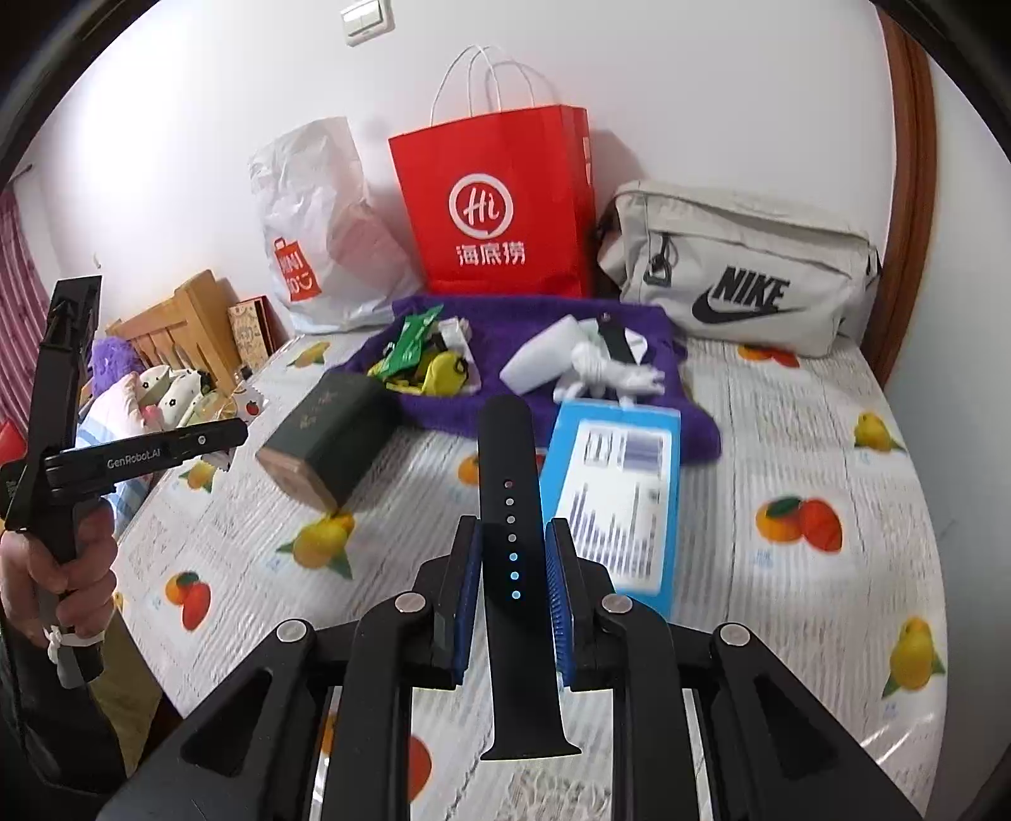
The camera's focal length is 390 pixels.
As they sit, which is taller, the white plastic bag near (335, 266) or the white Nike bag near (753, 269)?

Of the white plastic bag near (335, 266) and the white Nike bag near (753, 269), the white plastic bag is taller.

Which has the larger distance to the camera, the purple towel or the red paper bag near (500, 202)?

As for the purple towel and the red paper bag near (500, 202), the farther away is the purple towel.

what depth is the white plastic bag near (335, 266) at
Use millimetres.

The scene depth at the white plastic bag near (335, 266) is 449 mm.

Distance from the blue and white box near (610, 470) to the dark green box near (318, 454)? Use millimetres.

The actual distance between the dark green box near (318, 454) and the blue and white box near (610, 470) is close to 222 mm.

